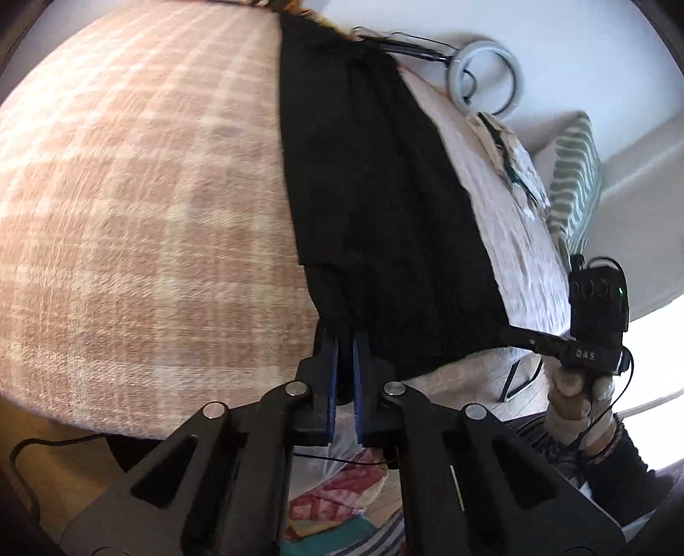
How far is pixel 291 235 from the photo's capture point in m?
0.153

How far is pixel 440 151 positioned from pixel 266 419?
33.7cm

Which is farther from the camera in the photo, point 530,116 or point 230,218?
point 530,116

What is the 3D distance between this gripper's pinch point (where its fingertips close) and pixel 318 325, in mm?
15

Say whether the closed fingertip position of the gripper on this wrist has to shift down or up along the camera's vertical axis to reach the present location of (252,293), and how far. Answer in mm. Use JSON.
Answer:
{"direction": "up", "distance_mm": 24}

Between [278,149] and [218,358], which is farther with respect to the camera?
[278,149]

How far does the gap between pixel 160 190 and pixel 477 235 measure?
0.964ft

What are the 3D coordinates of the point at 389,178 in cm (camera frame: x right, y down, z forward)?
(4.0, -7.8, 21.3)

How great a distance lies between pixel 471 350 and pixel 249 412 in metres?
0.184

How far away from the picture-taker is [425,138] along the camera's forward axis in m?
0.285

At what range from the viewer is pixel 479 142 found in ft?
1.591

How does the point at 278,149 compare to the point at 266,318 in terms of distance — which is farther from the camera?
the point at 278,149

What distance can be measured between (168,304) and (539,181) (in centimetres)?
76.4

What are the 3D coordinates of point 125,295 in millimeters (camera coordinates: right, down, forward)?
(-103, 11, 94)

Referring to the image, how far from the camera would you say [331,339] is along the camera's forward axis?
0.107 meters

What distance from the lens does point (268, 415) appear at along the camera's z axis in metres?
0.063

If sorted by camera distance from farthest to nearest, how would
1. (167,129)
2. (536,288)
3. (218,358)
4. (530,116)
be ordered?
(530,116) → (536,288) → (167,129) → (218,358)

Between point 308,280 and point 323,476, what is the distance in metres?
0.345

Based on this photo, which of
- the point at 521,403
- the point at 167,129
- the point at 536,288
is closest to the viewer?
the point at 167,129

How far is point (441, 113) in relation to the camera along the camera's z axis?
1.371 ft

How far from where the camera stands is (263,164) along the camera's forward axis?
0.522 ft

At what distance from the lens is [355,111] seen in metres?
0.231

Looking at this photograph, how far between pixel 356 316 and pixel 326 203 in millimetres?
74

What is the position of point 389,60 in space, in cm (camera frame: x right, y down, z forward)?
(8.8, -39.6, 37.3)

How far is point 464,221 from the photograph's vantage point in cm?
25.9

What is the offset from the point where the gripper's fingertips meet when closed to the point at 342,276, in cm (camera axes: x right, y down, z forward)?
(0.0, -3.2, 1.9)

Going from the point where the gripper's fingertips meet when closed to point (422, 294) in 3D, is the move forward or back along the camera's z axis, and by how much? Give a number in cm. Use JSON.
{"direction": "forward", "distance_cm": 5.1}
